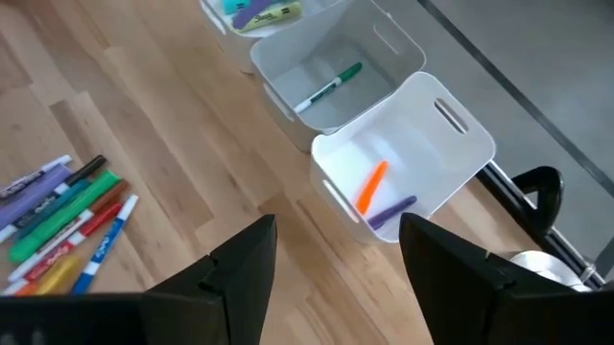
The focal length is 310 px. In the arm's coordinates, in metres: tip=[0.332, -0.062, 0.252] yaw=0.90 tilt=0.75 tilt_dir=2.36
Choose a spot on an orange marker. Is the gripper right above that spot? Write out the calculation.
Orange marker: at (371, 187)
Going straight down, the gripper lands at: (298, 276)
Error right in the picture ≈ 0.092 m
Error up in the picture ≈ 0.110 m
Picture right, in the arm's axes = (cos(yaw), sin(yaw)) = (cos(0.90), sin(0.90)) = (0.622, 0.783)
Picture up, in the arm's axes = (-sin(yaw), cos(yaw)) = (-0.783, 0.622)
Move = error right * picture right + error up * picture up = 0.092 * (0.622, 0.783) + 0.110 * (-0.783, 0.622) = (-0.029, 0.140) m
Target = tip + move = (0.332, -0.062) + (-0.029, 0.140) = (0.303, 0.078) m
Length of the move = sqrt((-0.029)^2 + 0.140^2) = 0.143 m
Lined up (within 0.02 m)? 0.143 >= 0.02, so no
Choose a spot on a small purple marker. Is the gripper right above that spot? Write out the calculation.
Small purple marker: at (392, 211)
Going straight down, the gripper lands at: (298, 276)
Error right in the picture ≈ 0.118 m
Error up in the picture ≈ 0.080 m
Picture right, in the arm's axes = (cos(yaw), sin(yaw)) = (cos(0.90), sin(0.90)) = (0.622, 0.783)
Picture up, in the arm's axes = (-sin(yaw), cos(yaw)) = (-0.783, 0.622)
Move = error right * picture right + error up * picture up = 0.118 * (0.622, 0.783) + 0.080 * (-0.783, 0.622) = (0.011, 0.142) m
Target = tip + move = (0.332, -0.062) + (0.011, 0.142) = (0.343, 0.080) m
Length of the move = sqrt(0.011^2 + 0.142^2) = 0.142 m
Lined up (within 0.02 m)? 0.142 >= 0.02, so no
